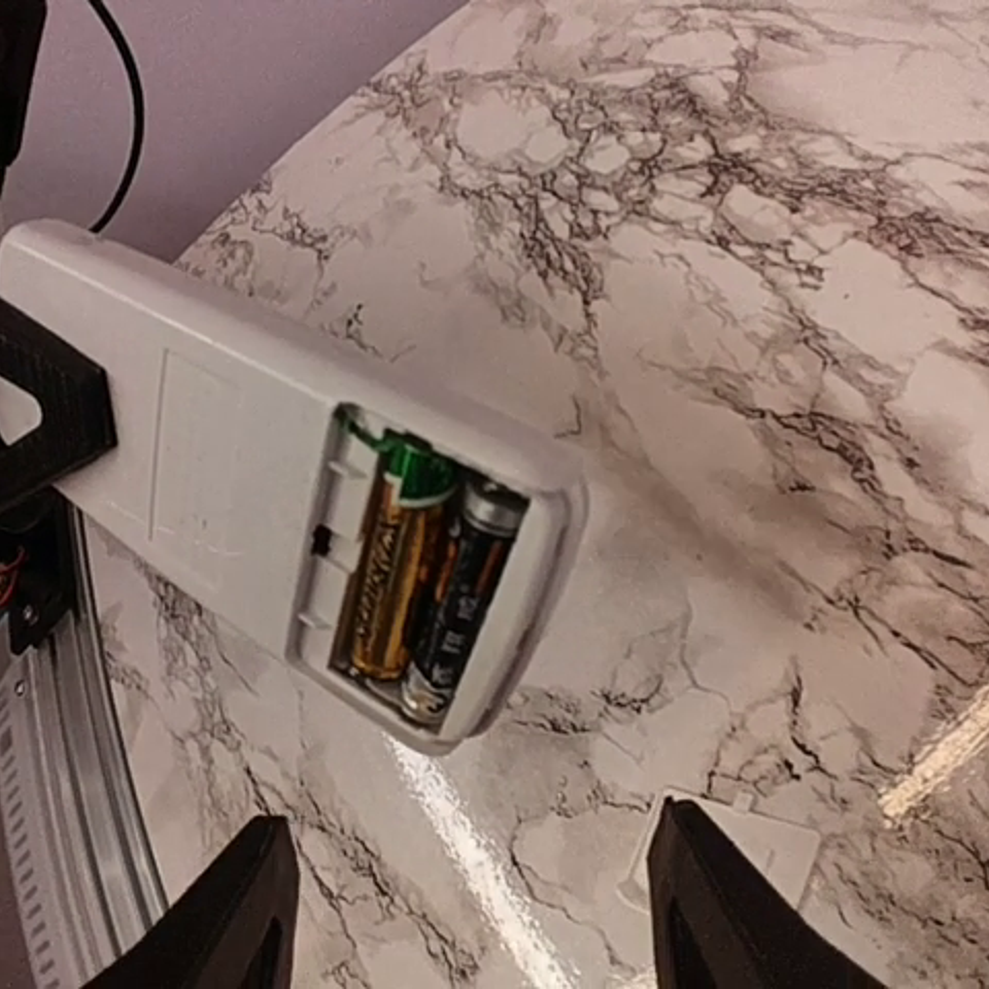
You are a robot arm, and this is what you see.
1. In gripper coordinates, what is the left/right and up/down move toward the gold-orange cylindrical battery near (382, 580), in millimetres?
Left: 13 millimetres, up: 32 millimetres.
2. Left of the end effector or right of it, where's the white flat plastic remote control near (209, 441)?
Left.
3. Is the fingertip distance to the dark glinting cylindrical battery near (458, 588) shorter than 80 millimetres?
Yes.
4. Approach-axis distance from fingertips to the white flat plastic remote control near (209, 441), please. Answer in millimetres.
About 37 millimetres.
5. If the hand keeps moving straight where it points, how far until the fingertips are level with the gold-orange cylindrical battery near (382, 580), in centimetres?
About 2.2 centimetres.
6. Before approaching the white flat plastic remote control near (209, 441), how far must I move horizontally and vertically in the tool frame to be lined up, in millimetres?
Left: 41 millimetres, up: 47 millimetres.
